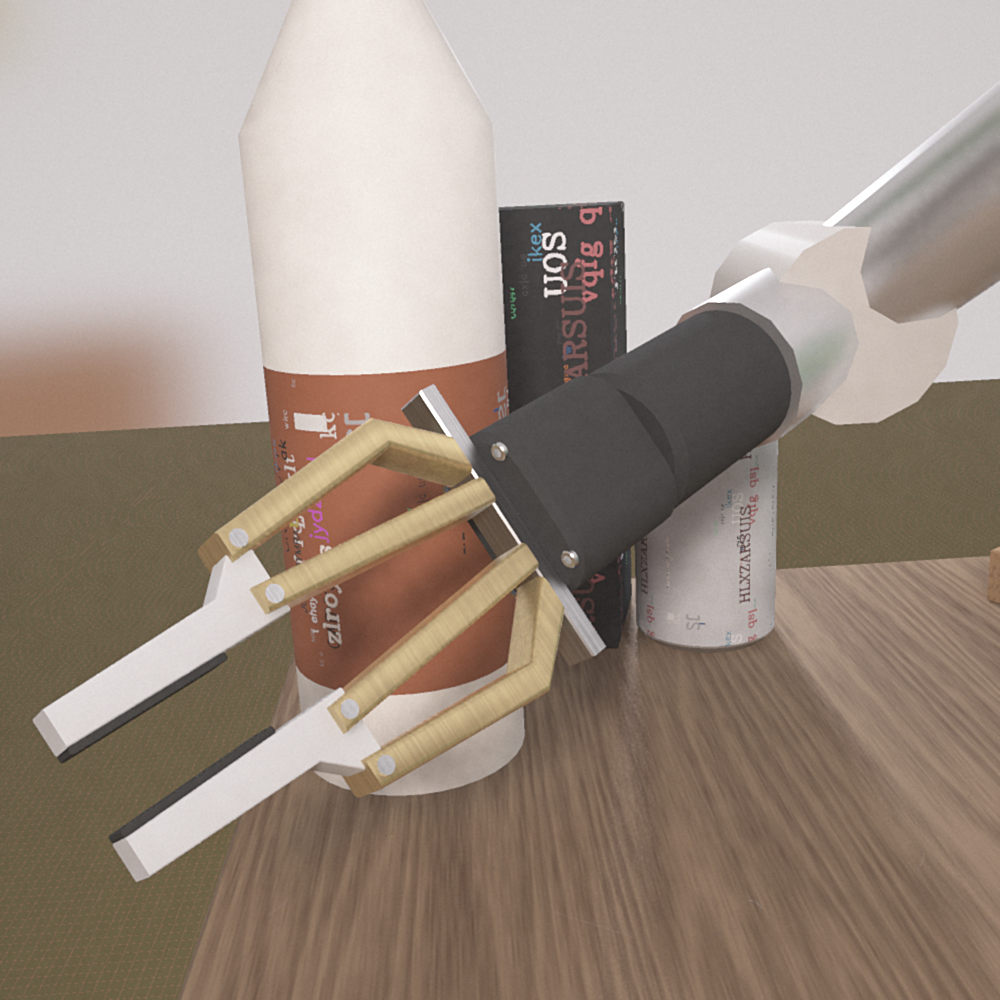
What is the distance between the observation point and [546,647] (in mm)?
288

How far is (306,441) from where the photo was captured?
1.239ft

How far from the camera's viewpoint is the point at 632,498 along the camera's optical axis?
0.311 m

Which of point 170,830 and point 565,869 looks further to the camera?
point 565,869

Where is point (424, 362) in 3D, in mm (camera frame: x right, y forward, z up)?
(-25, 366, 45)

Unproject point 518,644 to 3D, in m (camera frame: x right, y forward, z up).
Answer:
(0.005, 0.294, -0.038)

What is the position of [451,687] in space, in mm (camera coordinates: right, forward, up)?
(-17, 398, -67)

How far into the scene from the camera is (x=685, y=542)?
19.57 inches

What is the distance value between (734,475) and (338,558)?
0.868 ft

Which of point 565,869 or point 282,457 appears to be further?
point 282,457

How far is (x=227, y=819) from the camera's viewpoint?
230mm

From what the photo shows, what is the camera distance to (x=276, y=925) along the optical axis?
33.7 centimetres

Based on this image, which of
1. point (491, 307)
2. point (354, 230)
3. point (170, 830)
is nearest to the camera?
point (170, 830)

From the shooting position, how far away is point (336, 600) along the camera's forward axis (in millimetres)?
390

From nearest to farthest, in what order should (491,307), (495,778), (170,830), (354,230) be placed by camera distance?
(170,830) → (354,230) → (491,307) → (495,778)

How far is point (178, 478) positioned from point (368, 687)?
3896 millimetres

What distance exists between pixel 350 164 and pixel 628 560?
0.282 metres

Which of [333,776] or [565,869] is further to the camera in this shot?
[333,776]

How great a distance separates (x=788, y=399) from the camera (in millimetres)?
367

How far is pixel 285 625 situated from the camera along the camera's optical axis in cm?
256.4

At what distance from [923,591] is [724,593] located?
0.138 m

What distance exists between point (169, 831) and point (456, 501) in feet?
0.356

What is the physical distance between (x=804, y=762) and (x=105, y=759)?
1810 mm
